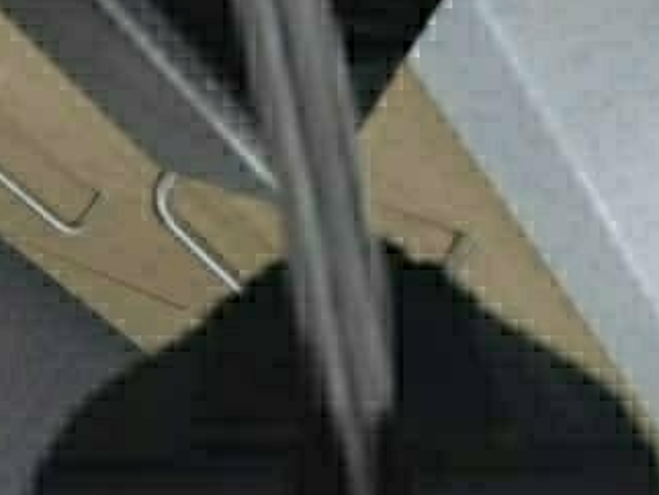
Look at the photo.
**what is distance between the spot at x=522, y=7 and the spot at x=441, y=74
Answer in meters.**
around 0.036 metres

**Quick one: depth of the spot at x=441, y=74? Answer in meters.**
around 0.344 metres

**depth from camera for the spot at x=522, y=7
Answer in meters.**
around 0.314 metres

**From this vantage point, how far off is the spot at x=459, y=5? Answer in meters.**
around 0.309 metres

